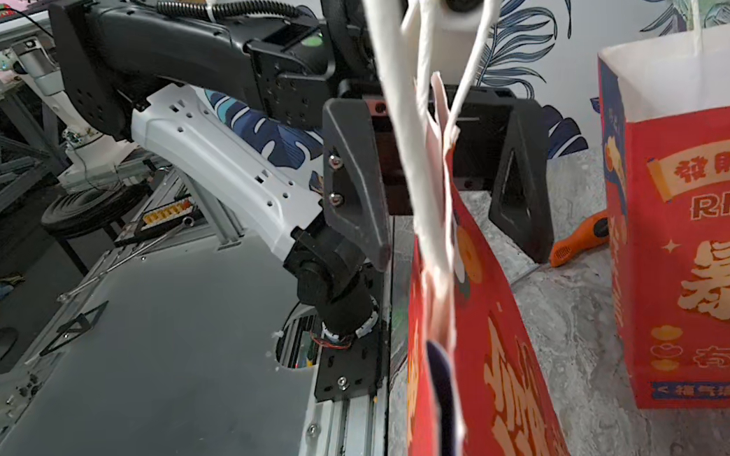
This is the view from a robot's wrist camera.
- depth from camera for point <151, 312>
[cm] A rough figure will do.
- 79cm
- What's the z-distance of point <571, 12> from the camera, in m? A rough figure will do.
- 0.66m
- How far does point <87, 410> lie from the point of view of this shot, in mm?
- 660mm
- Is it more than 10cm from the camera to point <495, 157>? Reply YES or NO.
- YES
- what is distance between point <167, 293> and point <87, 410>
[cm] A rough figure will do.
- 20cm
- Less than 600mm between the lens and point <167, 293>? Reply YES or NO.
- NO
